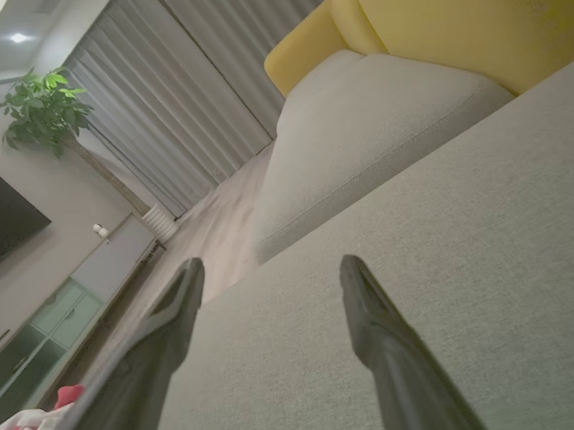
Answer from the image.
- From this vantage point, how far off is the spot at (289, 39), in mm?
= 2701
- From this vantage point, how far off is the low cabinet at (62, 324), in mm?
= 2043
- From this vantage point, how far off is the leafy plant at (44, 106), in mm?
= 2971
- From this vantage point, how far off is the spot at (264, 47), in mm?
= 3553
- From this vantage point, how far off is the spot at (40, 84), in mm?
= 3067
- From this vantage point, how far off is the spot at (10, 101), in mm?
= 2923
